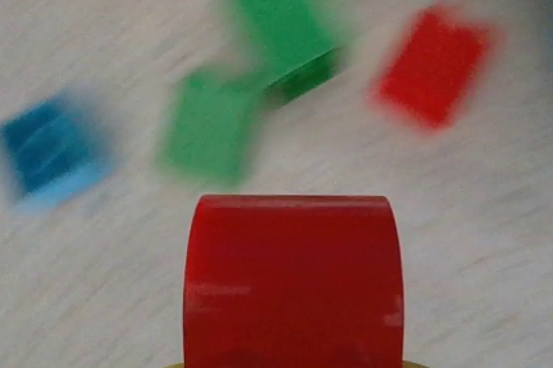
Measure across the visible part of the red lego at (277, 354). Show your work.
Real size: about 3.0 cm
Opposite edges: (185, 354), (401, 354)
Size in pixels = 401 - 185 = 216 px
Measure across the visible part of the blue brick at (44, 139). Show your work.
Real size: about 3.6 cm
Opposite edges: (28, 109), (74, 195)
Size in pixels = sqrt((74 - 28)^2 + (195 - 109)^2) = 98 px
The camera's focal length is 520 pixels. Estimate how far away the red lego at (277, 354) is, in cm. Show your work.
Depth = focal length * real size / size in pixels = 520 * 3.0 / 216 = 7.2 cm
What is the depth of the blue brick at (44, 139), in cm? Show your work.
Depth = focal length * real size / size in pixels = 520 * 3.6 / 98 = 19.1 cm
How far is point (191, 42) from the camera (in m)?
0.217
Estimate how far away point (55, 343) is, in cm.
20.6
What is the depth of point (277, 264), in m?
0.074
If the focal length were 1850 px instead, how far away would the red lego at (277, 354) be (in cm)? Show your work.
Depth = focal length * real size / size in pixels = 1850 * 3.0 / 216 = 25.7 cm
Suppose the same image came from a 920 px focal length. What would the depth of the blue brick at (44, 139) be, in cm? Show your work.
Depth = focal length * real size / size in pixels = 920 * 3.6 / 98 = 33.8 cm
